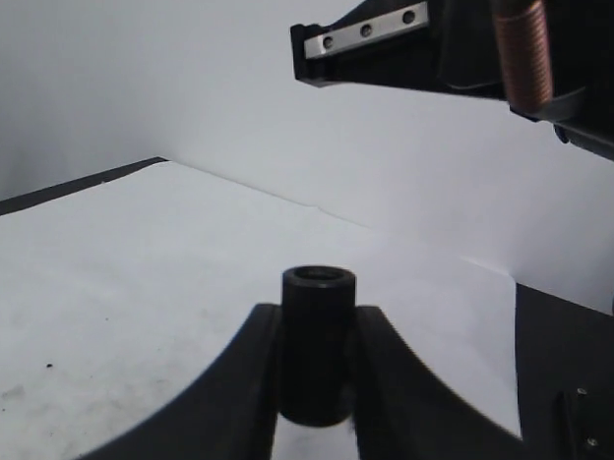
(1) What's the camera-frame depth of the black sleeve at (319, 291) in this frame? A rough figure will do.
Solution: About 11 centimeters
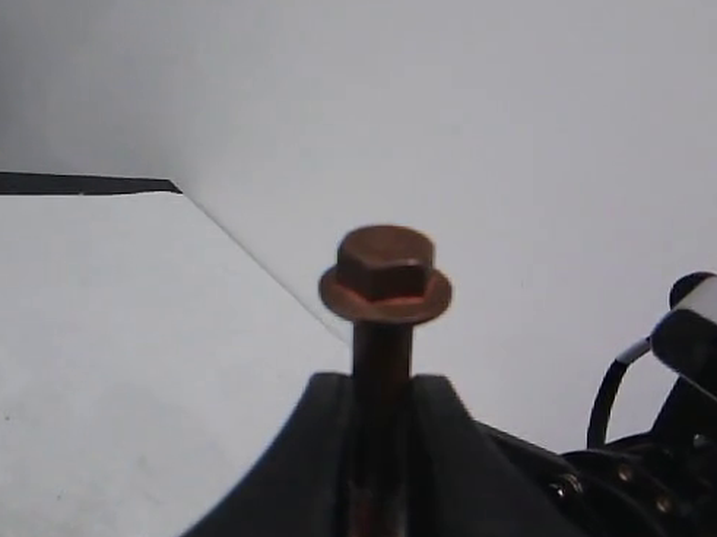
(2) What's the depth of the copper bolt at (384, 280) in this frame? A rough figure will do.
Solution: About 11 centimeters
